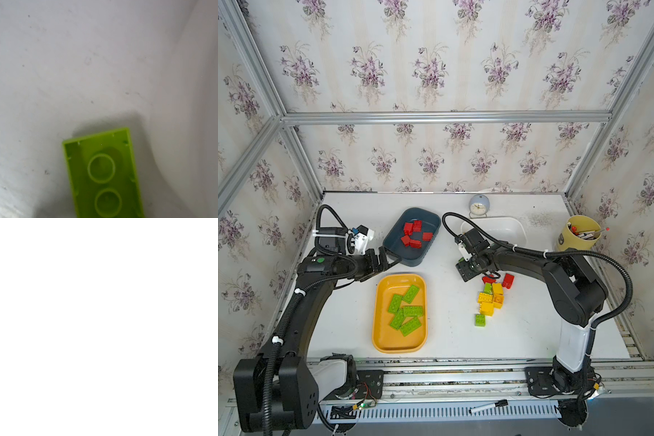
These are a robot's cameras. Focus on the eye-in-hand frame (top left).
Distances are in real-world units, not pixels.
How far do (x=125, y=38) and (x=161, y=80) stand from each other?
0.028 metres

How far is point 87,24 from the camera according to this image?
3.88 inches

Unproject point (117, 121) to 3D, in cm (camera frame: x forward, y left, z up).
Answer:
(10.0, -0.4, -0.6)

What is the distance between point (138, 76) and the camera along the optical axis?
0.334 ft

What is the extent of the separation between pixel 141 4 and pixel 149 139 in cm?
6.6

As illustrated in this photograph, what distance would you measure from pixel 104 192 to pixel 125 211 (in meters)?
0.014

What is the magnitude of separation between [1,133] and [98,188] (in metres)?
0.056

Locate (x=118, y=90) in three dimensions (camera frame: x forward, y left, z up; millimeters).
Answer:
(100, -5, 9)

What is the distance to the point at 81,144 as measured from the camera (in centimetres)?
8.7

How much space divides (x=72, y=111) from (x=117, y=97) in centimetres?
2.4

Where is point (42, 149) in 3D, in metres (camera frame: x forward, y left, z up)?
(0.094, 0.035, -0.020)

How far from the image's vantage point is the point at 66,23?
9.7 cm

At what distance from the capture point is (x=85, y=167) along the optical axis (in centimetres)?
8.6

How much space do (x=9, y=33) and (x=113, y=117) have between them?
0.213 ft

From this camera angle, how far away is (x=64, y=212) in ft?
0.311

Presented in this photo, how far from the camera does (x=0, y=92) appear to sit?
0.299 ft

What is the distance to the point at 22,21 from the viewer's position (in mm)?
94

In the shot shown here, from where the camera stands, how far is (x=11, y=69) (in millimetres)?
92
